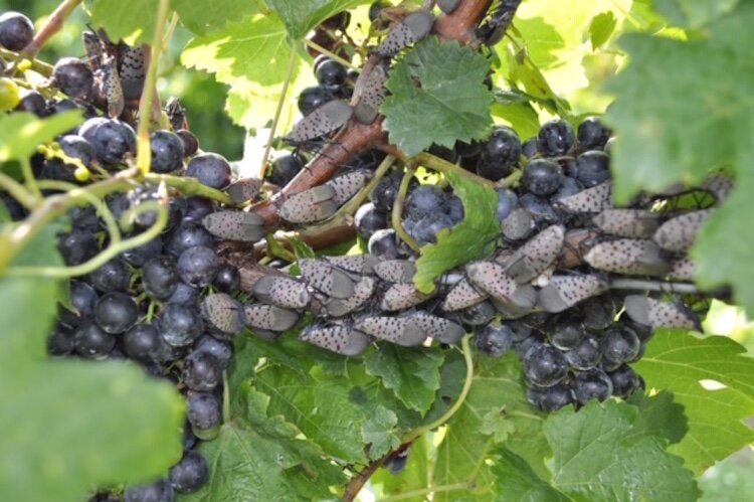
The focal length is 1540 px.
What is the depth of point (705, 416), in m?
0.558
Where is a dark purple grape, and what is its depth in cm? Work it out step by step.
Location: (210, 170)
Endpoints: (188, 163), (231, 176)
Size in pixels = sqrt((231 - 188)^2 + (176 - 163)^2) = 45 px
True size: about 1.4 cm
Distance = focal length * true size / size in pixels = 1540 * 1.4 / 45 = 47.9 cm
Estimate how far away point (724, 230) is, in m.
0.367
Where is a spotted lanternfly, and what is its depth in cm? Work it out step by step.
Location: (628, 258)
Endpoints: (586, 254), (670, 264)
Size in pixels = sqrt((670 - 586)^2 + (264 - 254)^2) = 85 px
True size: about 2.4 cm
Distance = focal length * true size / size in pixels = 1540 * 2.4 / 85 = 43.5 cm
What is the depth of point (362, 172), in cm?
48.8
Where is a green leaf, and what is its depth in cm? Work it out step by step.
Location: (460, 233)
Endpoints: (422, 291), (491, 188)
Size in pixels = sqrt((491 - 422)^2 + (291 - 188)^2) = 124 px
True size: about 3.6 cm
Distance = focal length * true size / size in pixels = 1540 * 3.6 / 124 = 44.7 cm
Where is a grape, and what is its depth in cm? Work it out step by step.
Location: (544, 365)
Endpoints: (526, 353), (564, 377)
Size in pixels = sqrt((564 - 526)^2 + (377 - 353)^2) = 45 px
True size: about 1.4 cm
Distance = focal length * true size / size in pixels = 1540 * 1.4 / 45 = 47.9 cm
